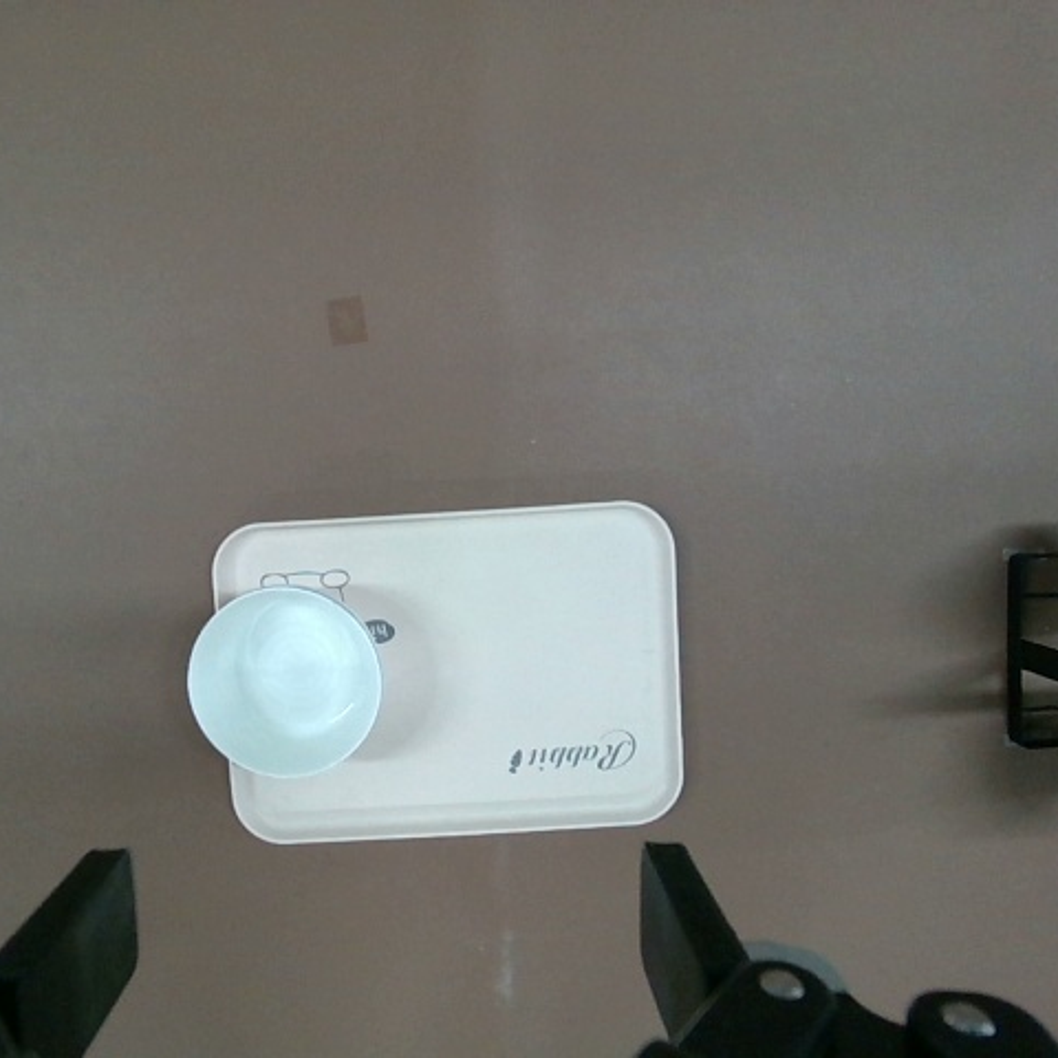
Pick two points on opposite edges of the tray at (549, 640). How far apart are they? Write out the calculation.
True size ~ 22.2 cm
Edge pixels: (440, 514), (459, 836)
Size in the image = sqrt((459 - 440)**2 + (836 - 514)**2) = 323 px
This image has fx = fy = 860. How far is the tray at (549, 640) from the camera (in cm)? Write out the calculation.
Depth = focal length * true size / size in the image = 860 * 22.2 / 323 = 59.1 cm
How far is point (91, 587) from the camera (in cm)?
58.1
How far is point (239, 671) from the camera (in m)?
0.561
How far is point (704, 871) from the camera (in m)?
0.589
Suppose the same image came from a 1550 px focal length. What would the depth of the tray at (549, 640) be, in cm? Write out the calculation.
Depth = focal length * true size / size in the image = 1550 * 22.2 / 323 = 106.5 cm
